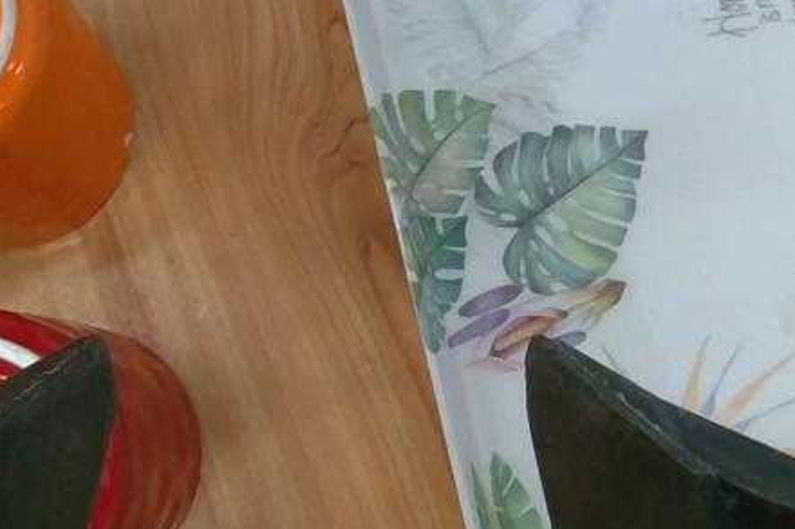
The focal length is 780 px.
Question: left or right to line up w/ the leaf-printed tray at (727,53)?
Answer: Right.

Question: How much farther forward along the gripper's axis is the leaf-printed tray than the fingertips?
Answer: Around 15.7 centimeters.

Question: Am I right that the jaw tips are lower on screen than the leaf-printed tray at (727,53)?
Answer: Yes.

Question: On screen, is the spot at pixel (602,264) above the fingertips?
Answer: Yes.

